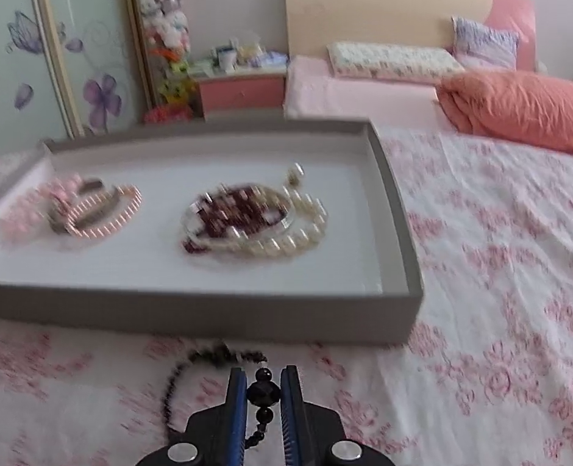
Looking at this photo, is pixel (x=268, y=135) or pixel (x=531, y=427) farther from where the picture was taken? Tell me briefly.
Checking pixel (x=268, y=135) against pixel (x=531, y=427), the farther from the camera turns out to be pixel (x=268, y=135).
Where along the depth axis is pixel (x=381, y=97), counting from the camera? Tell me briefly.
The camera sees pixel (x=381, y=97) at a depth of 1388mm.
How far into the scene is pixel (x=449, y=257), counting from the camera? Tell me briefly.
Along the camera's viewing axis, pixel (x=449, y=257) is 215mm out.
Would pixel (x=298, y=181) be more than 200mm from the camera in this shot?
Yes.
Which object, pixel (x=442, y=442) or pixel (x=341, y=24), has more distance to the camera? Tell me briefly.
For pixel (x=442, y=442) versus pixel (x=341, y=24), the deeper object is pixel (x=341, y=24).
Length of the straight line joining pixel (x=268, y=135) and pixel (x=442, y=442)? Tell me briefly.
Straight-line distance, pixel (x=268, y=135) to pixel (x=442, y=442): 268mm.
